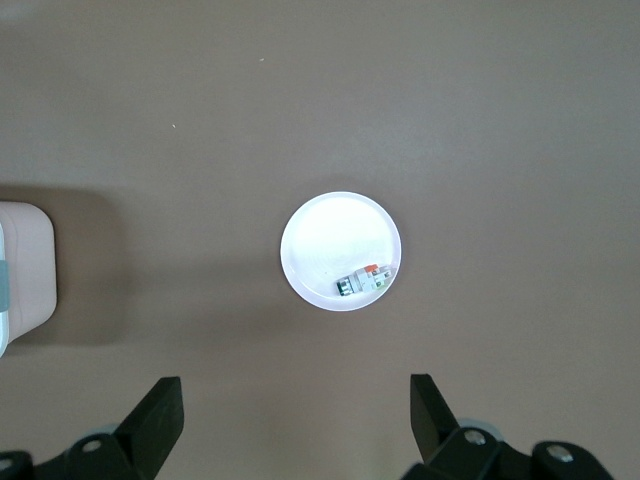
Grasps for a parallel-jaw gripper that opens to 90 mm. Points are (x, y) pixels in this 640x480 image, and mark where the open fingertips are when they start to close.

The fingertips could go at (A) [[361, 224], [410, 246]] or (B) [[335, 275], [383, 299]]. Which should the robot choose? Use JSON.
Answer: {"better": "B", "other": "slips"}

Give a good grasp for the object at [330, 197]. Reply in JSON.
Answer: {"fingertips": [[277, 265], [299, 260]]}

